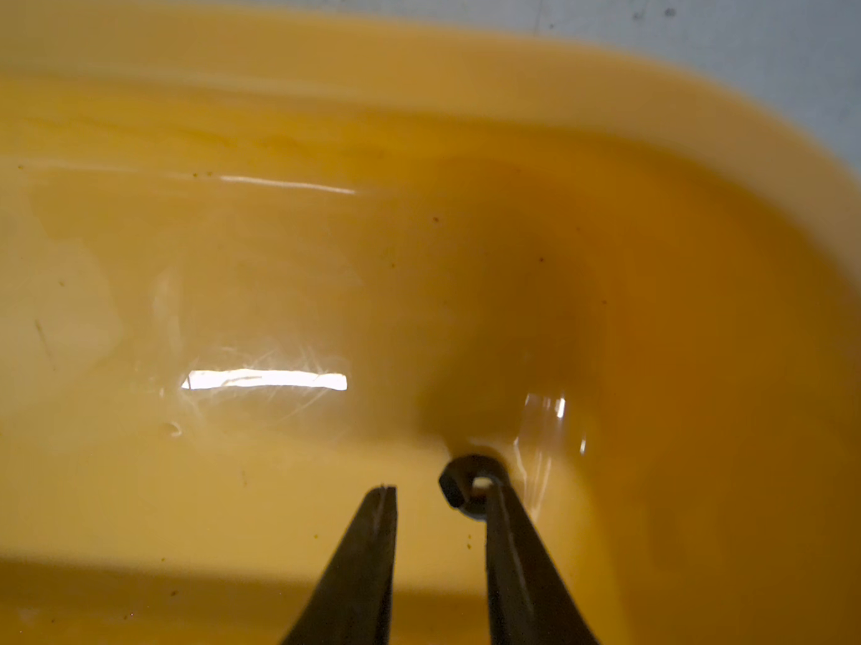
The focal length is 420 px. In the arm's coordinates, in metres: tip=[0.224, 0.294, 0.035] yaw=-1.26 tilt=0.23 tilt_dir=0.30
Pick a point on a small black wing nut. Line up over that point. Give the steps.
Small black wing nut: pixel (450, 483)
Going straight down, the gripper lands at: (448, 460)
Error right in the picture ~ 0.000 m
Error up in the picture ~ -0.005 m
Picture right, in the arm's axes = (cos(yaw), sin(yaw)) = (cos(-1.26), sin(-1.26)) = (0.306, -0.952)
Picture up, in the arm's axes = (-sin(yaw), cos(yaw)) = (0.952, 0.306)
Move = error right * picture right + error up * picture up = 0.000 * (0.306, -0.952) + (-0.005) * (0.952, 0.306) = (-0.005, -0.002) m
Target = tip + move = (0.224, 0.294) + (-0.005, -0.002) = (0.219, 0.292) m
Length of the move = sqrt((-0.005)**2 + (-0.002)**2) = 0.005 m
Lined up already (within 0.02 m)? 0.005 < 0.02, so yes
